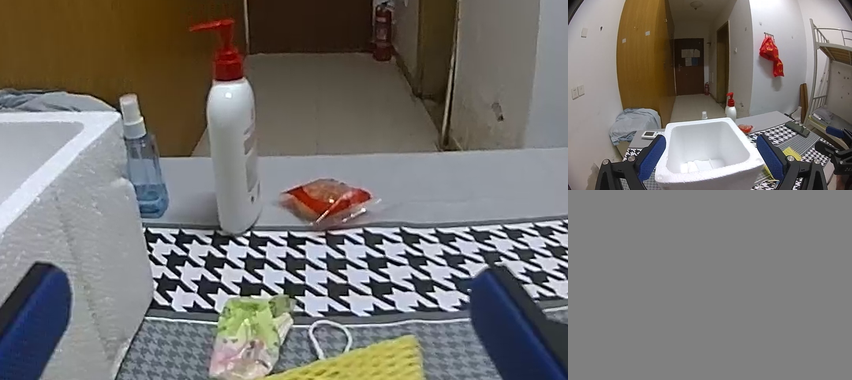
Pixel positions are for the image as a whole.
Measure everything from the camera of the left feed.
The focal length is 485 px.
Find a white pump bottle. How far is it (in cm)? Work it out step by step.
Pixel: (233, 144)
Opposite edges: (206, 130), (255, 123)
Size in pixels = √((255 − 206)² + (130 − 123)²) = 49 px
Actual size ≈ 4.4 cm
Distance = focal length × actual size ÷ size in pixels = 485 × 4.4 ÷ 49 = 43.6 cm
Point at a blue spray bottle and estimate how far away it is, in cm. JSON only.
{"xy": [142, 165], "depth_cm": 48.3}
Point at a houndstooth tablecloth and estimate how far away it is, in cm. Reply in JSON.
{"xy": [427, 269], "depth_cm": 39.3}
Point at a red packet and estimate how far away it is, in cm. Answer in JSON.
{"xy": [328, 199], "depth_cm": 47.0}
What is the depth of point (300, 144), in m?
2.418
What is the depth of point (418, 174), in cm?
54.7
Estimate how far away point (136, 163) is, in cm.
48.1
